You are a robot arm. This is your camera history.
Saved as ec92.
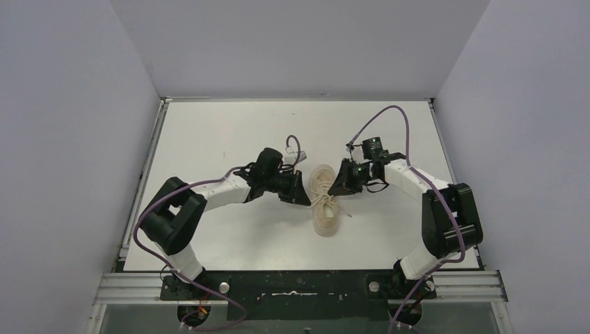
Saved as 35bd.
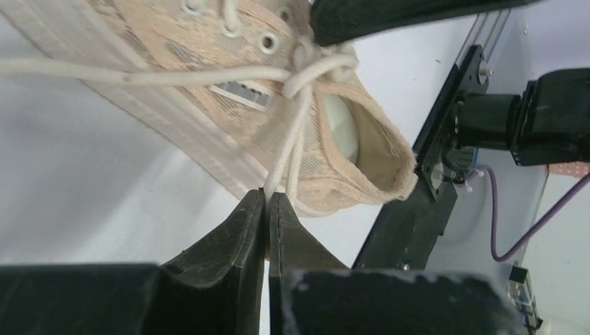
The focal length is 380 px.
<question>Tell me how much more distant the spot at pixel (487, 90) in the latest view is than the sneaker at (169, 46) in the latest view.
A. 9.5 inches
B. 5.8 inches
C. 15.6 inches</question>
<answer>C. 15.6 inches</answer>
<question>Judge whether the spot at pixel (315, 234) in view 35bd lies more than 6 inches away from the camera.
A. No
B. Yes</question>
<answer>B. Yes</answer>
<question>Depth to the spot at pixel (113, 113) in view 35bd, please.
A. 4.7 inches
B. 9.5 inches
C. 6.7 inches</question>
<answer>C. 6.7 inches</answer>
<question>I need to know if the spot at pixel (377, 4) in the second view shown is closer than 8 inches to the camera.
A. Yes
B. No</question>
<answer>A. Yes</answer>
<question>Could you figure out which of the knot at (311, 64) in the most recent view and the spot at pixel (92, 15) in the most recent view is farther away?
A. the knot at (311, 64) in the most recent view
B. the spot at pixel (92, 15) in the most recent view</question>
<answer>A. the knot at (311, 64) in the most recent view</answer>
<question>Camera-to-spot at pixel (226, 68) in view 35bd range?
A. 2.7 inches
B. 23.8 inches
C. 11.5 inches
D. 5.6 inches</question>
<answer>D. 5.6 inches</answer>
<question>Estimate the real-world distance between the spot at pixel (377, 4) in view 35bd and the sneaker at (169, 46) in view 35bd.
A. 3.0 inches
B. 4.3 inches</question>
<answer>A. 3.0 inches</answer>
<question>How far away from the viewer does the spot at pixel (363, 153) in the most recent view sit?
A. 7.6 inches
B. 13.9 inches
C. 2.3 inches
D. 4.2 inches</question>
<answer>A. 7.6 inches</answer>
